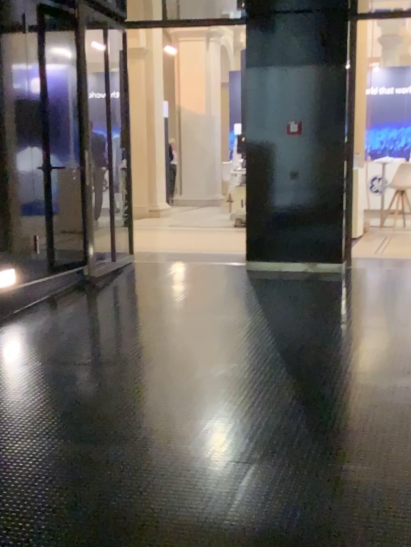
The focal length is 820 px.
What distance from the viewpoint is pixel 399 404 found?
4513mm

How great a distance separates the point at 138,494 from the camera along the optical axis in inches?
140

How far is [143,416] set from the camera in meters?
4.45

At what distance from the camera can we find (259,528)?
320 centimetres

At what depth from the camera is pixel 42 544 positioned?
3119 millimetres

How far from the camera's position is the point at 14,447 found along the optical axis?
4.09m

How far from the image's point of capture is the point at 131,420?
14.5 feet

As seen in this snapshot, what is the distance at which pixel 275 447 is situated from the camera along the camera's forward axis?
13.1 ft
